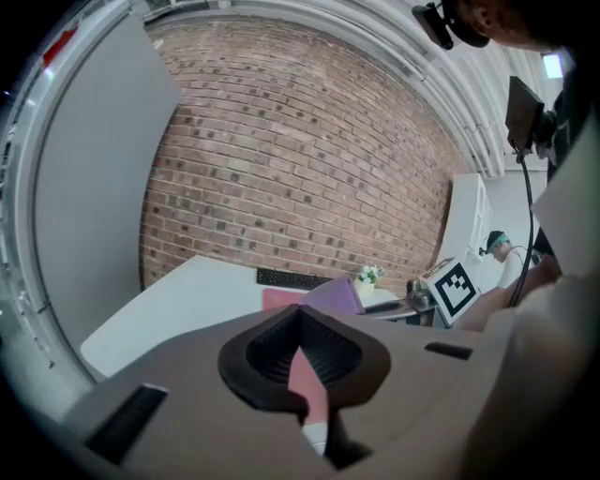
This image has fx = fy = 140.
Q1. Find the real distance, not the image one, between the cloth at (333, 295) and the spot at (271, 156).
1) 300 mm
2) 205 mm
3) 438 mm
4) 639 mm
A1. 4)

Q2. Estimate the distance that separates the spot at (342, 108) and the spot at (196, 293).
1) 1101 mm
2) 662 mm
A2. 1)

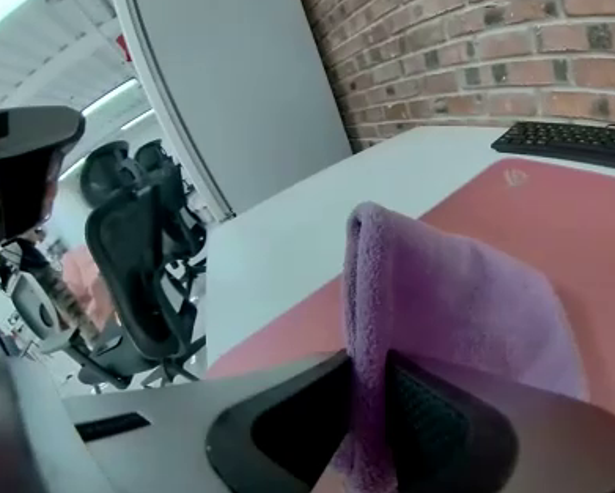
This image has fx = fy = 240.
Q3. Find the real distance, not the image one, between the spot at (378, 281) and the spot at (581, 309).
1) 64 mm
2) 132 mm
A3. 2)

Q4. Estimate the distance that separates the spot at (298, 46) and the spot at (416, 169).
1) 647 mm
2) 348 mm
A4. 1)

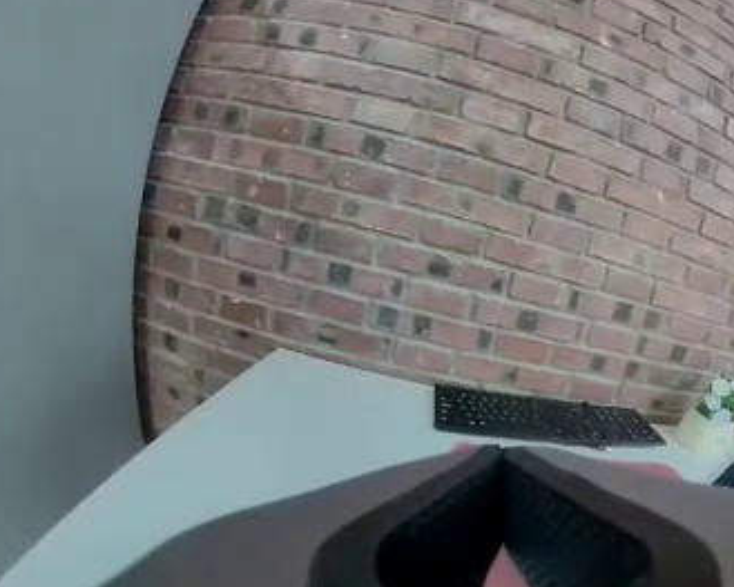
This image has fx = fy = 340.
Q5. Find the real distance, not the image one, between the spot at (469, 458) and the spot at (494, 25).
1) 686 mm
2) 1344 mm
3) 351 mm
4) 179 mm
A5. 1)

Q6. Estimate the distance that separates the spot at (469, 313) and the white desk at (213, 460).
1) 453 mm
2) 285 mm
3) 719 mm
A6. 1)

